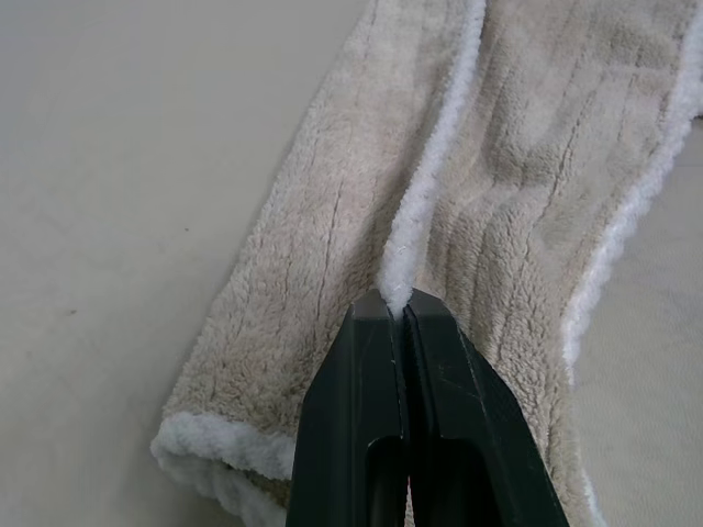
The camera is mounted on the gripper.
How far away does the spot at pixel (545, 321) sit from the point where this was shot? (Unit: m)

Estimated at 0.107 m.

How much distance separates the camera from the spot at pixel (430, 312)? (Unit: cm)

The spot at pixel (430, 312) sits about 7.8 cm away.

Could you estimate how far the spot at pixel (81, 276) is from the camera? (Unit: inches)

6.5 in, roughly.

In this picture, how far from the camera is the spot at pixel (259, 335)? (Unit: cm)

Roughly 10.8 cm.

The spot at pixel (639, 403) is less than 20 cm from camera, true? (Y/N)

Y

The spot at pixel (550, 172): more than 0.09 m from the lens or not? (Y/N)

Y

